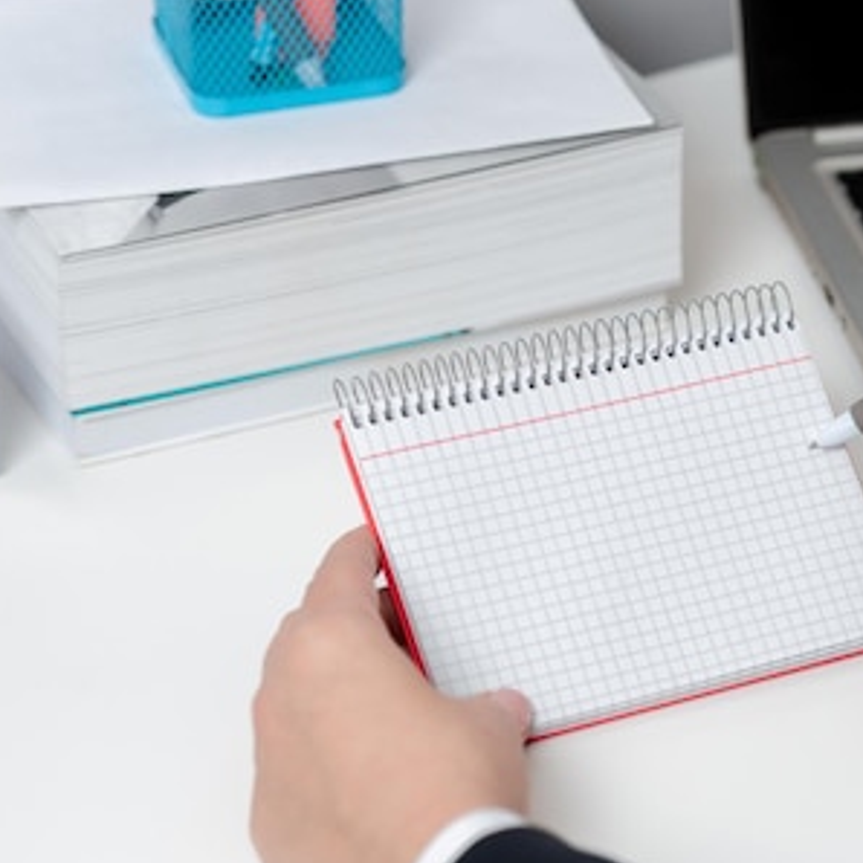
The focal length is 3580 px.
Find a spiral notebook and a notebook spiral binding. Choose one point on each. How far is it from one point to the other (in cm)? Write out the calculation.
Spiral notebook: at (618, 511), depth ~ 110.1 cm
Notebook spiral binding: at (566, 351), depth ~ 112.3 cm
Offset across the image ~ 5.2 cm
Depth offset = 112.3 - 110.1 = 2.2 cm
Straight-line distance = sqrt(offset across the image**2 + depth offset**2) = sqrt(5.2**2 + 2.2**2) = 5.6 cm
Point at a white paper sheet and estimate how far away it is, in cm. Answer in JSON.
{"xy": [149, 131], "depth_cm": 118.7}
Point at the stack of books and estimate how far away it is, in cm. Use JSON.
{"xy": [285, 267], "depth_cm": 116.0}
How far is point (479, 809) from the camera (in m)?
0.978
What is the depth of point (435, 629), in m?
1.065
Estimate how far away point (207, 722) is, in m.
1.070
